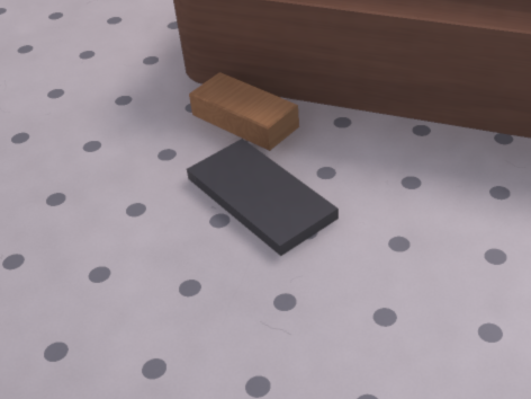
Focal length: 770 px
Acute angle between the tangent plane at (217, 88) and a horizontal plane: 0°
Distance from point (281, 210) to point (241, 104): 6.9 centimeters
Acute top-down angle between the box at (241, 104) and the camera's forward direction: 46°
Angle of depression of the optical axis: 42°
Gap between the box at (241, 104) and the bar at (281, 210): 0.5 centimeters
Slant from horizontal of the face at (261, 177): 0°
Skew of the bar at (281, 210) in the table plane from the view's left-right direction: 51°
